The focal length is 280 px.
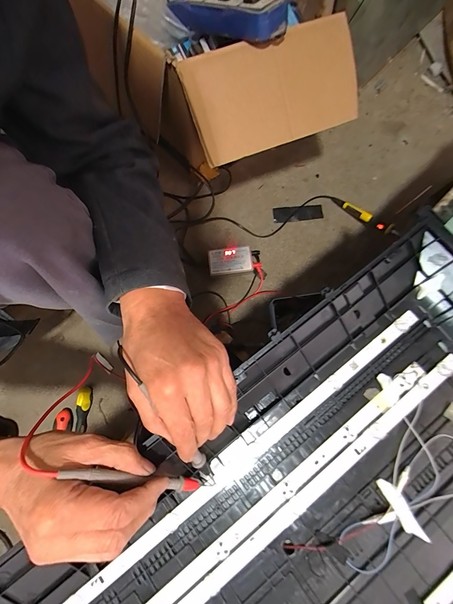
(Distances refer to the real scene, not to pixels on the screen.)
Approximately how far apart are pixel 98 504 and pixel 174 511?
113mm

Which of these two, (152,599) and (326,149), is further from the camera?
(326,149)

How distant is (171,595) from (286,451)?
0.565 ft

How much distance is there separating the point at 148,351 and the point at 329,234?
0.564 m

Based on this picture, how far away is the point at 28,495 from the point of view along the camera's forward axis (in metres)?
0.205

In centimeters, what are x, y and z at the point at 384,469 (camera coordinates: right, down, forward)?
(16.6, 17.5, 29.4)

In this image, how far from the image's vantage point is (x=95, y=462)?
0.771 feet

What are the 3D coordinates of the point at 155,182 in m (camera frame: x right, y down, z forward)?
(-0.081, -0.138, 0.324)

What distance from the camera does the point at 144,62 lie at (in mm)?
386

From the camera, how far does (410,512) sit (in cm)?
28.4

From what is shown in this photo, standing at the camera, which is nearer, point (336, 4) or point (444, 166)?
point (336, 4)

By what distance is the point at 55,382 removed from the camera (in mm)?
605

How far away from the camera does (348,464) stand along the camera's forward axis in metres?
0.295

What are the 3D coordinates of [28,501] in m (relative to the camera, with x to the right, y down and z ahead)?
(-0.142, 0.143, 0.202)

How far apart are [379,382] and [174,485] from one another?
0.790ft

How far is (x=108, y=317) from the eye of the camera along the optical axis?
305 millimetres

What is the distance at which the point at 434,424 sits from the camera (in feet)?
0.993

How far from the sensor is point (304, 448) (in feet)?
0.994

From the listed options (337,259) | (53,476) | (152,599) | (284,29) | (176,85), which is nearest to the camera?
(53,476)

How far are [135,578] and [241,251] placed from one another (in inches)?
20.59

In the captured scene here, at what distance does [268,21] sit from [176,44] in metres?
0.163

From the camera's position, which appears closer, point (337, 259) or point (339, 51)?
point (339, 51)

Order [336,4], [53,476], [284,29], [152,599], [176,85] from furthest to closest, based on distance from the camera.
1. [336,4]
2. [176,85]
3. [284,29]
4. [152,599]
5. [53,476]
